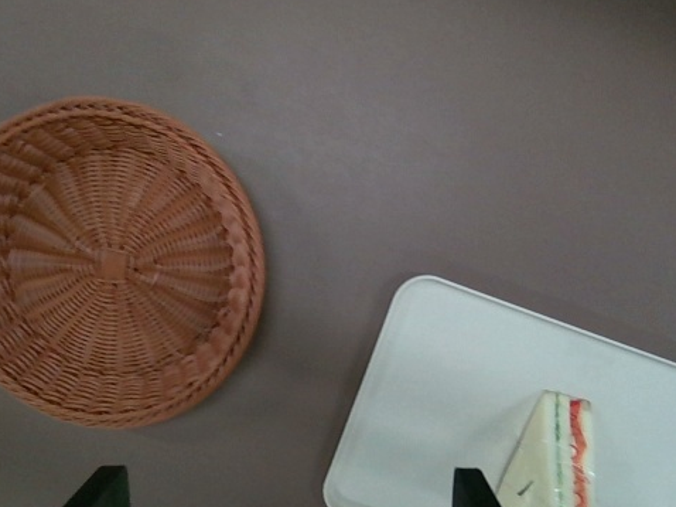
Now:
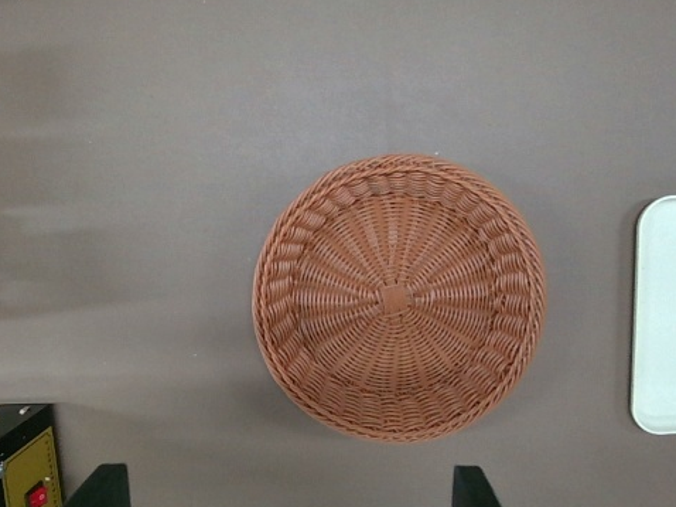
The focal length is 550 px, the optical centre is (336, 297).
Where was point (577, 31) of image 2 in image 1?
[405, 71]
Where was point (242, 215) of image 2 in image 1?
out of view
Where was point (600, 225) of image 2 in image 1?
[360, 279]
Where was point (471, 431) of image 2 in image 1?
[154, 439]
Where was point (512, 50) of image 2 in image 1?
[333, 61]
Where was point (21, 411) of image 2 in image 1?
out of view
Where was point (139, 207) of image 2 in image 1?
out of view
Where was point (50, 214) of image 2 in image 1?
out of view
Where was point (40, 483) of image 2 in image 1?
out of view
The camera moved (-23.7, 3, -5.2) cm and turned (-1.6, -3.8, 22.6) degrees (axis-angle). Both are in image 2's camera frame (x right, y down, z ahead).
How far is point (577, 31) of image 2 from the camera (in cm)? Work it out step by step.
Same point in image 1: (405, 71)
Lens distortion: small
With the camera's turn undone = (405, 71) rotated by (1.6, 3.8, -22.6) degrees = (345, 35)
Disparity in x = 345 − 577 = -232 px
Pixels from centre = 345 − 336 = 9 px
Depth = (focal length × move right − pixels from centre × move ahead) / disparity = (550 × (-23.7) − 9 × (-5.2)) / (-232) = (-13035 − (-46.8)) / (-232) = -12988.2 / (-232) = 56.0 cm
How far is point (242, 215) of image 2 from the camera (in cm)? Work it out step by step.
Same point in image 1: out of view, so can't triangulate
Depth by eye ≈ 59.0 cm
